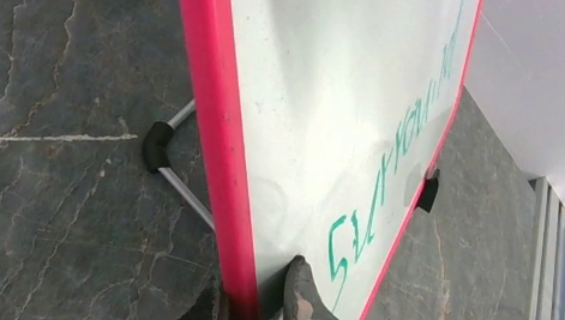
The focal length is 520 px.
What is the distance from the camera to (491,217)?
1.626 ft

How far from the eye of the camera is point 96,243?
0.705ft

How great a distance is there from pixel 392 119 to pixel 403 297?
19.7 cm

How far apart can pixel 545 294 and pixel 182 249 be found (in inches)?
17.13

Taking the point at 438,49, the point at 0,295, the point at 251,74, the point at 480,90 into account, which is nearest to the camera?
the point at 251,74

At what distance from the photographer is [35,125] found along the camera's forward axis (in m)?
0.214

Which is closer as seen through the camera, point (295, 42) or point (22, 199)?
point (295, 42)

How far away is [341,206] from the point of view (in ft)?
0.541

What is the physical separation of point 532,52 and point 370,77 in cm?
45.4

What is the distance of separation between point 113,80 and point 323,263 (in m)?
0.147

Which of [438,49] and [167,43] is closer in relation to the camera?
[438,49]

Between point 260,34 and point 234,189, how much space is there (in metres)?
0.029

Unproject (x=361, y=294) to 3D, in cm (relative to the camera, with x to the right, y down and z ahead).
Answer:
(3.4, 5.8, 22.1)

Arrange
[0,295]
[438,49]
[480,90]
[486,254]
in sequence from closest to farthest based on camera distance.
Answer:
[0,295], [438,49], [486,254], [480,90]

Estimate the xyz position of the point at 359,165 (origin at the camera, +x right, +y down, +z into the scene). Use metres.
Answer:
(0.025, 0.002, 0.174)

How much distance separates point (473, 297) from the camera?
0.425 metres

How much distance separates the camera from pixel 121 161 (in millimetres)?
237

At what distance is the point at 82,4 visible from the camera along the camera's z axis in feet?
0.825

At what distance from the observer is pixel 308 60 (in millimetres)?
118

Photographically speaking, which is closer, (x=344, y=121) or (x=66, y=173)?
(x=344, y=121)

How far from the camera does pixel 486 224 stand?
19.09 inches

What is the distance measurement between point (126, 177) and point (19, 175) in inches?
1.85

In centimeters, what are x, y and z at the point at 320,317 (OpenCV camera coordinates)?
(0.7, 3.1, 9.9)
